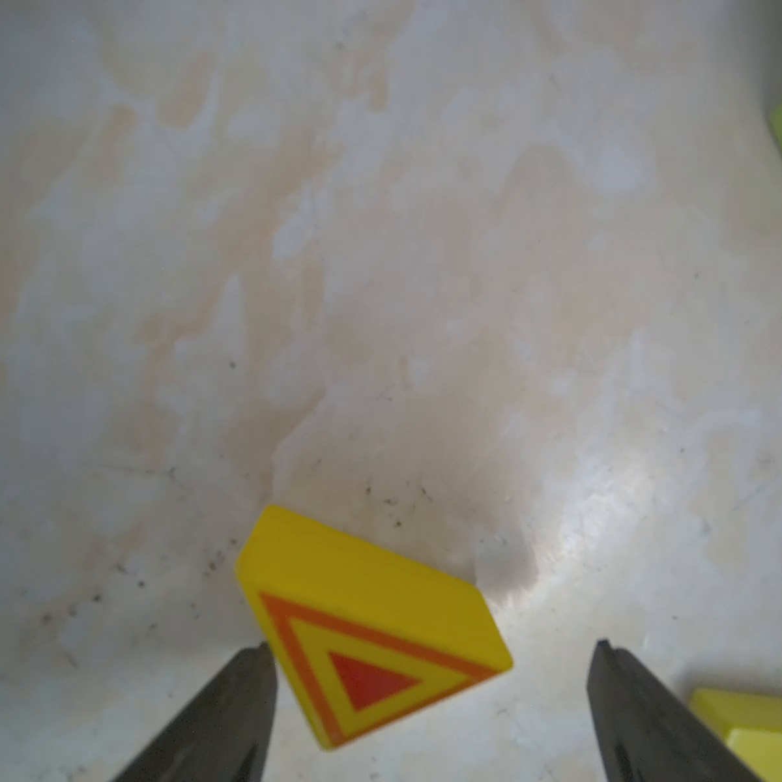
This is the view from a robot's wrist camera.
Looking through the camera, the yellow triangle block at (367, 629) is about 75 mm away.
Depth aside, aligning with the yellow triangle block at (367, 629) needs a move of 9 mm to the left and 24 mm up.
